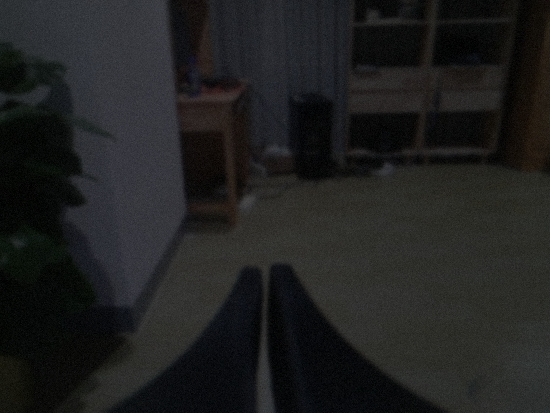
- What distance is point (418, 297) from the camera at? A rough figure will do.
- 1.6 meters
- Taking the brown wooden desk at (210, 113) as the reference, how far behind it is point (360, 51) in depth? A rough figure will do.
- 1.3 meters
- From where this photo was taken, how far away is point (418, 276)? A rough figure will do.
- 1.7 meters
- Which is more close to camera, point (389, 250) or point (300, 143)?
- point (389, 250)
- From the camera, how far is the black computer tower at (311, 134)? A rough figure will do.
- 3.2 meters
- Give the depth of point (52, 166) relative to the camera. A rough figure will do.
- 1.0 meters
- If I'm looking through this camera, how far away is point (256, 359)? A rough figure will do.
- 0.1 meters
